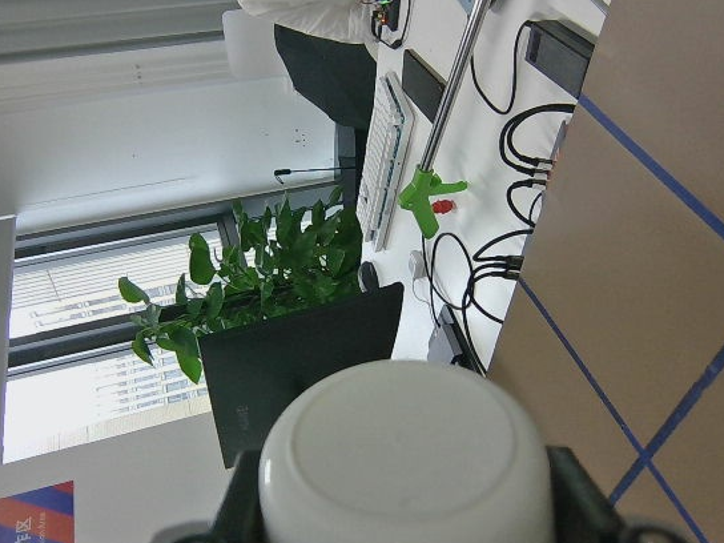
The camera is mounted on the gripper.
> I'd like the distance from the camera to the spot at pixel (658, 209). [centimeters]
49.8
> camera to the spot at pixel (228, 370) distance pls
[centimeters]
94.4
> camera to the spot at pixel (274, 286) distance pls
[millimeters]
3041
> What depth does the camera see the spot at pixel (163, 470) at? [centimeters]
244.8
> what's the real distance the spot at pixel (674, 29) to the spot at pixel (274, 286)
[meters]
2.690
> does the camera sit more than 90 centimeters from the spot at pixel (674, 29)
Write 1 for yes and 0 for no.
0
